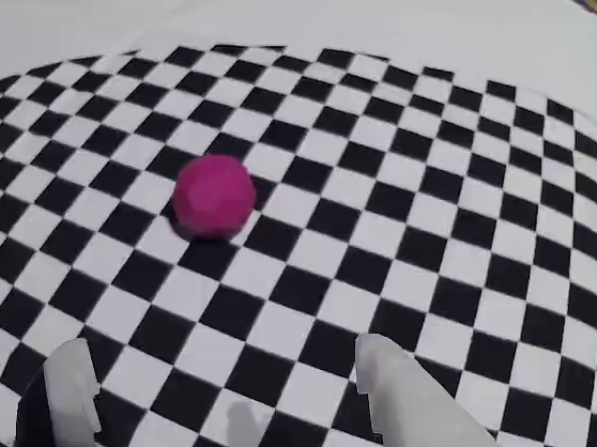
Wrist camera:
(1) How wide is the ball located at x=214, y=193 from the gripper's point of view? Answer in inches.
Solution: 1.3
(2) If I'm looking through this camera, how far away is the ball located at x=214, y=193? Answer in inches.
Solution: 8.7
